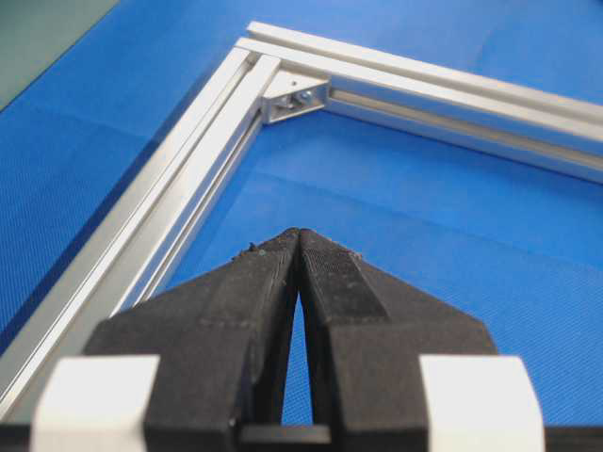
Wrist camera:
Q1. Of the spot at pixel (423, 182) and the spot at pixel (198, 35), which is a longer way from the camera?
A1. The spot at pixel (198, 35) is the more distant one.

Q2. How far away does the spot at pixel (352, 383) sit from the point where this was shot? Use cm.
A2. I'd estimate 6.6 centimeters.

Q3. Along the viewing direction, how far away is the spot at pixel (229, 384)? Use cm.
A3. The depth is 6.5 centimeters.

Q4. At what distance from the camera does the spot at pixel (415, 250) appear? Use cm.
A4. Looks like 29.0 centimeters.

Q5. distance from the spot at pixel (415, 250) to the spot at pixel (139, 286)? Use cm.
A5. Estimated: 13.1 centimeters.

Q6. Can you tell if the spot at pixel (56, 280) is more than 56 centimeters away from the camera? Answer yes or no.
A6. no

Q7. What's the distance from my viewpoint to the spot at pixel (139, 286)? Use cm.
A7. Depth: 24.3 centimeters.

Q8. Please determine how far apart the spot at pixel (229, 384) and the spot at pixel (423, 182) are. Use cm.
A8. About 27.0 centimeters.

